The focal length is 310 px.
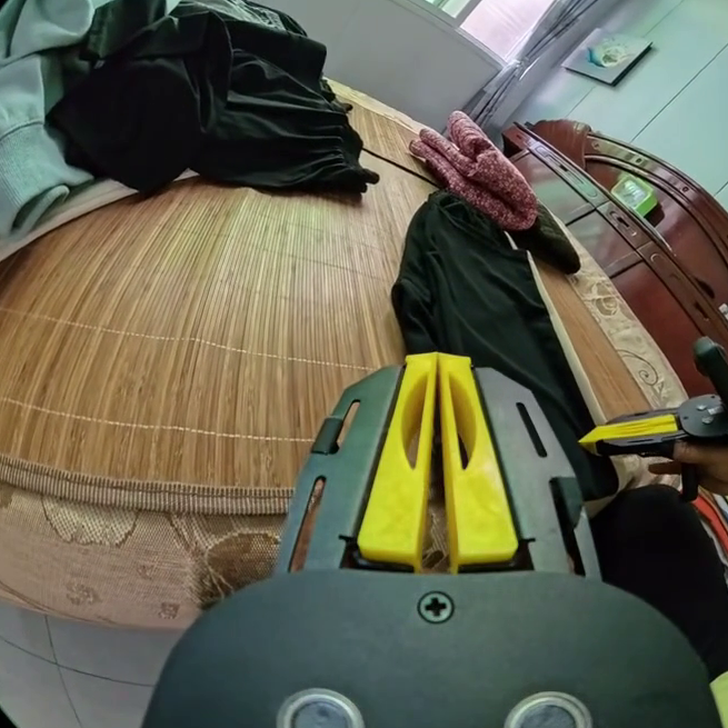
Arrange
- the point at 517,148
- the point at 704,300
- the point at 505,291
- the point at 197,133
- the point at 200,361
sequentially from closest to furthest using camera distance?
the point at 200,361, the point at 197,133, the point at 505,291, the point at 704,300, the point at 517,148

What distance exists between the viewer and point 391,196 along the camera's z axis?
0.761 m

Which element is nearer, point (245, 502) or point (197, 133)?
point (245, 502)

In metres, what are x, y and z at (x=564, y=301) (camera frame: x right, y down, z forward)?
(0.705, -0.229, 0.949)

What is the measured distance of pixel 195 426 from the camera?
0.254 meters

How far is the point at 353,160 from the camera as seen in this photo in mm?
693

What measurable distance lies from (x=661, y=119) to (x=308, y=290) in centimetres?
274.0

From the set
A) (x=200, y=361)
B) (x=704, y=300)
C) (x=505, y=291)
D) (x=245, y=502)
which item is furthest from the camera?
(x=704, y=300)

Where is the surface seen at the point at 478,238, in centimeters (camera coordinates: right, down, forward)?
(27.5, -31.8, 71.0)

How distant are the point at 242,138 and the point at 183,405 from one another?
19.50 inches

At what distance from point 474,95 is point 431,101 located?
0.464m

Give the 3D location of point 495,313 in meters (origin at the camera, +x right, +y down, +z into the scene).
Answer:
(0.250, -0.098, 0.563)

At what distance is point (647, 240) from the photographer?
107.2cm

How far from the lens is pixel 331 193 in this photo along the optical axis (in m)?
0.624

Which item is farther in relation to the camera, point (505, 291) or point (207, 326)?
point (505, 291)

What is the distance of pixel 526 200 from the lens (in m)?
0.916

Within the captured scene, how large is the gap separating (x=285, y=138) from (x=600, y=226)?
66.47 inches

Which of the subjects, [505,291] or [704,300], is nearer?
[505,291]

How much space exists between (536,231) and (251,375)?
1183 millimetres

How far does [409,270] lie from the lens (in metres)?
0.539

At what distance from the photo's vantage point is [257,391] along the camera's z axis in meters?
0.302

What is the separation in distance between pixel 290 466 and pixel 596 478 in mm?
465

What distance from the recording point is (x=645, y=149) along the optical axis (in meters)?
1.252
